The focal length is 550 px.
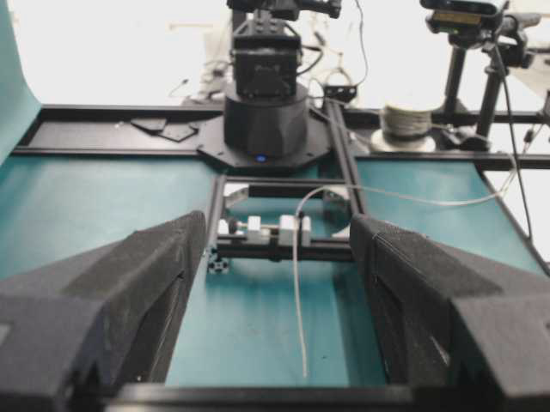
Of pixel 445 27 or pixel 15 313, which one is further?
pixel 445 27

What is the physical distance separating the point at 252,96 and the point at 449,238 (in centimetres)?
33.0

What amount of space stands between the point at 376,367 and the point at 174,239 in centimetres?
39.5

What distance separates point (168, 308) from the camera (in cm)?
14.3

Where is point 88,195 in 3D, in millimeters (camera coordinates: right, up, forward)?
(-235, 10, 724)

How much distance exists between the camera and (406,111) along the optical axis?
836 mm

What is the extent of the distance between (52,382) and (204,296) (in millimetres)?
482

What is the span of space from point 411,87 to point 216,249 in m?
0.508

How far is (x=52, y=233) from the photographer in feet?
2.129

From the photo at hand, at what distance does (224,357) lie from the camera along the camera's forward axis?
0.495 m

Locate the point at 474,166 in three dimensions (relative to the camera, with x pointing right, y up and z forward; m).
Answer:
(0.319, 0.055, 0.834)

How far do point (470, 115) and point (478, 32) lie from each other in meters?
0.267

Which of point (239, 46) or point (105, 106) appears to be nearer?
point (239, 46)

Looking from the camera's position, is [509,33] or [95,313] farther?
[509,33]

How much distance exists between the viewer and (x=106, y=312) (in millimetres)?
95

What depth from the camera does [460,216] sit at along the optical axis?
70.2cm

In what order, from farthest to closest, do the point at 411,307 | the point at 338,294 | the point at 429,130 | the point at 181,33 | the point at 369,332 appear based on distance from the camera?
the point at 181,33 → the point at 429,130 → the point at 338,294 → the point at 369,332 → the point at 411,307

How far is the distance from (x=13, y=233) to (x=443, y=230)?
20.47 inches

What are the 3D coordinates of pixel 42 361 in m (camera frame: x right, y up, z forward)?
(-0.037, -0.026, 0.090)

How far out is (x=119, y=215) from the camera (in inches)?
26.98

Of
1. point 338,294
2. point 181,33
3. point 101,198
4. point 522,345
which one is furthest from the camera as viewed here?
point 181,33

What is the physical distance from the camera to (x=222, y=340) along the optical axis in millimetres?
513

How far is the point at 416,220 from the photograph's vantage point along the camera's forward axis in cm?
69.3
